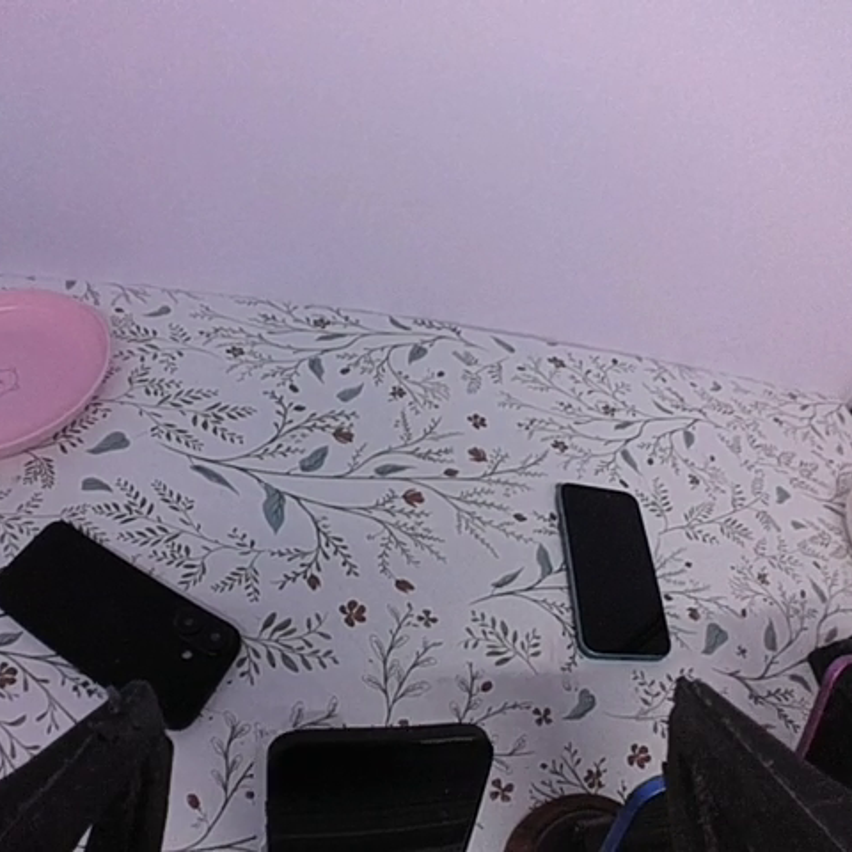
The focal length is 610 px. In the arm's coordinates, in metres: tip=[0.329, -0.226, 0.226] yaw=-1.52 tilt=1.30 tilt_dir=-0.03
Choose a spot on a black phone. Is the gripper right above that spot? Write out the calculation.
Black phone: pixel (110, 620)
Spot straight below the gripper: (332, 823)
Offset right in the image ≈ -0.119 m
Offset up in the image ≈ 0.111 m
Image right, in the arm's axes = (cos(yaw), sin(yaw)) = (cos(-1.52), sin(-1.52)) = (0.051, -0.999)
Image up, in the arm's axes = (-sin(yaw), cos(yaw)) = (0.999, 0.051)
Move = offset right * image right + offset up * image up = -0.119 * (0.051, -0.999) + 0.111 * (0.999, 0.051) = (0.105, 0.125) m
Goal = tip + move = (0.329, -0.226) + (0.105, 0.125) = (0.434, -0.101) m
Distance to move = sqrt(0.105^2 + 0.125^2) = 0.163 m
Lined up (within 0.02 m)? 0.163 >= 0.02, so no
